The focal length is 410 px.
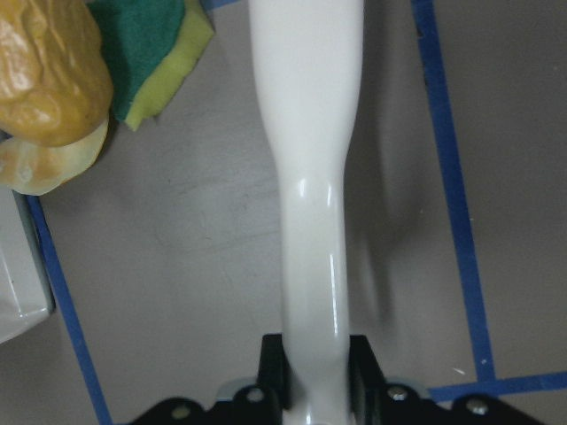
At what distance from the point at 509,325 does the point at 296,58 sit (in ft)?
0.610

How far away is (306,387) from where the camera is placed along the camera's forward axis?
0.130m

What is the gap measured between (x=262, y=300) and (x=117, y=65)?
0.146 meters

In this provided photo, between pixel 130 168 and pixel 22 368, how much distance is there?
16.1 cm

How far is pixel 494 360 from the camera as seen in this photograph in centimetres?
22.7

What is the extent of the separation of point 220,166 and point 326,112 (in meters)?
0.111

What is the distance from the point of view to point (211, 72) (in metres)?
0.221

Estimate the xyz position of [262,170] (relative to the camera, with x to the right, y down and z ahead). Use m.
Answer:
(-0.012, -0.024, 0.226)

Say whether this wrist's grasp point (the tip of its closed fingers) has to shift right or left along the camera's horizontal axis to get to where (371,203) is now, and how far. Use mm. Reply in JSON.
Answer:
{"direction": "right", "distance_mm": 34}

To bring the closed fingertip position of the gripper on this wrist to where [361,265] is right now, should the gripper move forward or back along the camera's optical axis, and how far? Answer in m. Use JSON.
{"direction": "forward", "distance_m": 0.067}

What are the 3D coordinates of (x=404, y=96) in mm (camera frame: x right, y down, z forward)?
(61, -59, 209)

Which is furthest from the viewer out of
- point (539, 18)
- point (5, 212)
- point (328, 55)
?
point (5, 212)

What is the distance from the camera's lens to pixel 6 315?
10.54 inches

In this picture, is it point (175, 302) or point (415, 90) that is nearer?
point (415, 90)

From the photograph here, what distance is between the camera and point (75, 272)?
0.836 ft

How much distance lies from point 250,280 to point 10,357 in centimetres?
17.7

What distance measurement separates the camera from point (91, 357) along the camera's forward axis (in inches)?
10.41

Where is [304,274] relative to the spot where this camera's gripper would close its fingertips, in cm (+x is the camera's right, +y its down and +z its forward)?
(-0.6, -3.8, -3.0)

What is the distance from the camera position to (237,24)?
8.43 inches

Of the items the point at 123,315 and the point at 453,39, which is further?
the point at 123,315

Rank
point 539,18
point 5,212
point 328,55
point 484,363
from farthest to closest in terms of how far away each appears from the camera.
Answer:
1. point 5,212
2. point 484,363
3. point 539,18
4. point 328,55

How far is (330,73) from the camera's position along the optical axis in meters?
0.129

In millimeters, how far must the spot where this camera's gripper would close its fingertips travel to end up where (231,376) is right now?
111

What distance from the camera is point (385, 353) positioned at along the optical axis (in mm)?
235

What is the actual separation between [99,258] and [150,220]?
4.2 cm

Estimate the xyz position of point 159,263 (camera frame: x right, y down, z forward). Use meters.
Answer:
(-0.074, 0.030, 0.245)

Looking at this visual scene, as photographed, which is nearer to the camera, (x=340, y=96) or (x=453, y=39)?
(x=340, y=96)
